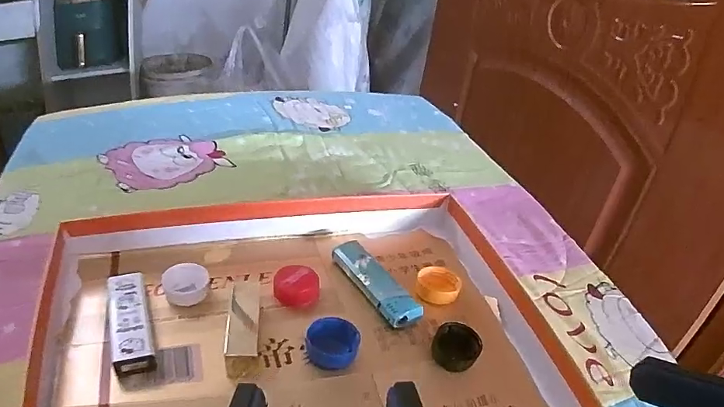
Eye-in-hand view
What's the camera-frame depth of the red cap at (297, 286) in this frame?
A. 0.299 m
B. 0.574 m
A. 0.299 m
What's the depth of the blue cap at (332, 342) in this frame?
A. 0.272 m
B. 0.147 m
A. 0.272 m
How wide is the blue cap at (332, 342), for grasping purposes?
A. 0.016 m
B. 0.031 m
B. 0.031 m
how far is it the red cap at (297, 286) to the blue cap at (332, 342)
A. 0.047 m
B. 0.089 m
A. 0.047 m
